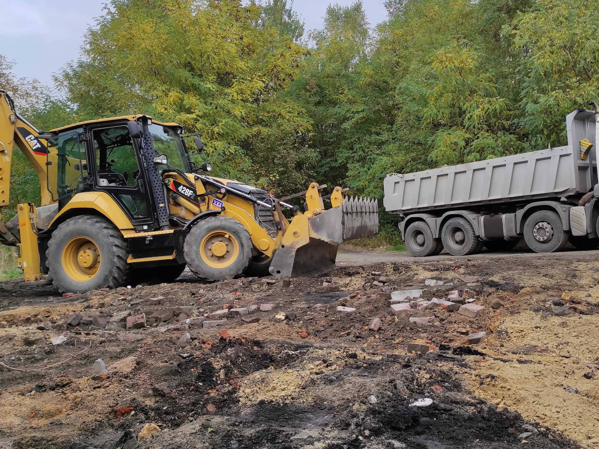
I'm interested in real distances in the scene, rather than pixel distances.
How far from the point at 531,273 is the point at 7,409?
6.31 m

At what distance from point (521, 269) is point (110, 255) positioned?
6.01m

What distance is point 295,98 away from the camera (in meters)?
23.9

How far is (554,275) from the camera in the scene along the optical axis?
7.18 metres

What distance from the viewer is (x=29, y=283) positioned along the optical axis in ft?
36.0

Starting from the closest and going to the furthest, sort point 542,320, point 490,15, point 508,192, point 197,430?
1. point 197,430
2. point 542,320
3. point 508,192
4. point 490,15

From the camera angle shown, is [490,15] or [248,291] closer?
[248,291]

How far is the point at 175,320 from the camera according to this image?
628cm

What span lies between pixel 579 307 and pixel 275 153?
49.7ft

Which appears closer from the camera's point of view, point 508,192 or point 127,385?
point 127,385

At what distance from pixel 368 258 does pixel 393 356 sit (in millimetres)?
10335

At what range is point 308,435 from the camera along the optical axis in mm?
2857

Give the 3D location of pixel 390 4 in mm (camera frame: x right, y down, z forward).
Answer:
(5507, -13348, 34201)

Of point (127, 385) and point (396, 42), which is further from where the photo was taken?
point (396, 42)

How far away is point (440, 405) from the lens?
3100 mm

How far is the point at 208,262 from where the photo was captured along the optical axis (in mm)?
8487

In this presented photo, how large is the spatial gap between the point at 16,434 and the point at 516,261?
7.79 m

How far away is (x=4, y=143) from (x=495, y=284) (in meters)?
7.67

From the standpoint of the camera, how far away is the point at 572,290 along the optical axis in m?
6.10

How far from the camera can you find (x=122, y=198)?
8.97 meters

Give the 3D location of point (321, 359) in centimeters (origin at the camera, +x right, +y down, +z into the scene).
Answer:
(16, 97, 407)

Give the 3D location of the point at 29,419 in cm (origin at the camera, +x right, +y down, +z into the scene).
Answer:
(-152, 110, 333)

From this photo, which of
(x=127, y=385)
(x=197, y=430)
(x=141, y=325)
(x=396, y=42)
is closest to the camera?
(x=197, y=430)
